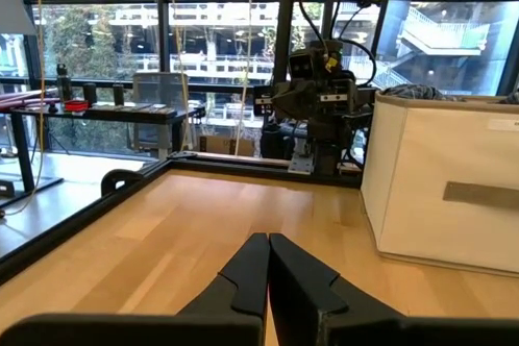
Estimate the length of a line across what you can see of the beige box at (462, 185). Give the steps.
Actual span ~ 21.8 cm
Opposite edges: (453, 265), (474, 97)
Apparent span = sqrt((474 - 453)**2 + (265 - 97)**2) = 169 px
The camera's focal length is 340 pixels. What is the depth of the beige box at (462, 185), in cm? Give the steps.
Depth = focal length * actual span / apparent span = 340 * 21.8 / 169 = 43.9 cm
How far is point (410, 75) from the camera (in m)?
3.149
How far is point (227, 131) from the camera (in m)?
3.763
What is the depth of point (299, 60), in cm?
58.8
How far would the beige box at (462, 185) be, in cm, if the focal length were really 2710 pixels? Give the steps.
Depth = focal length * actual span / apparent span = 2710 * 21.8 / 169 = 349.6 cm
